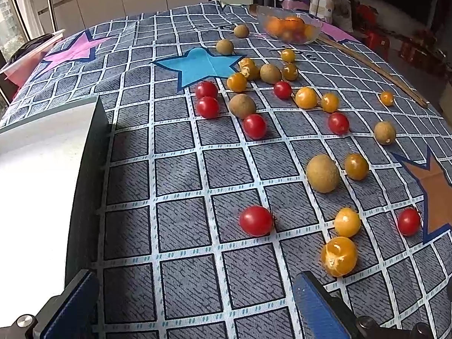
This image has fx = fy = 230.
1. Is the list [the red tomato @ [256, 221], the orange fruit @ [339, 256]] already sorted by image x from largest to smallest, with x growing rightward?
no
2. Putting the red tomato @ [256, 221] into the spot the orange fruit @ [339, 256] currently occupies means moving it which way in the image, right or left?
right
